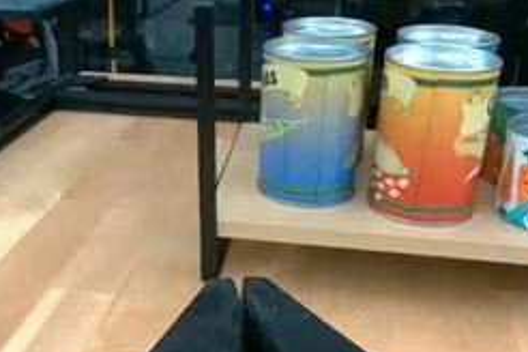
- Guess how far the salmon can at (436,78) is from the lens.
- approx. 0.40 m
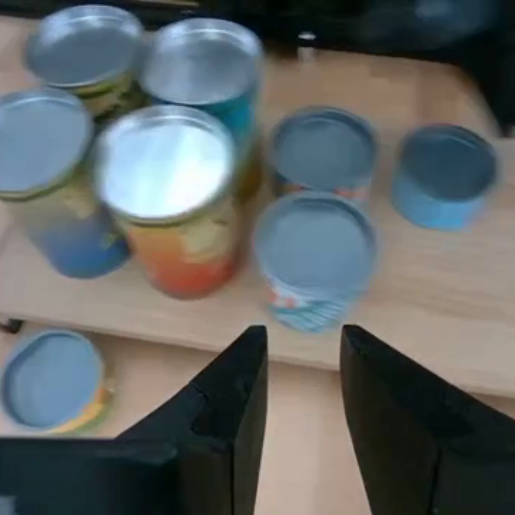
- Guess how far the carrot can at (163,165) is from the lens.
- approx. 0.22 m
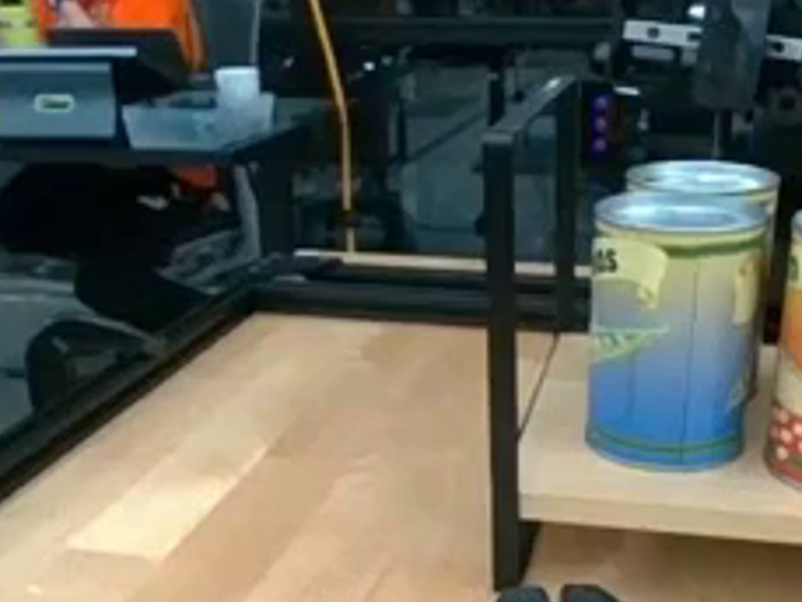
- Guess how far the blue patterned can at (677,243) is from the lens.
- approx. 0.42 m
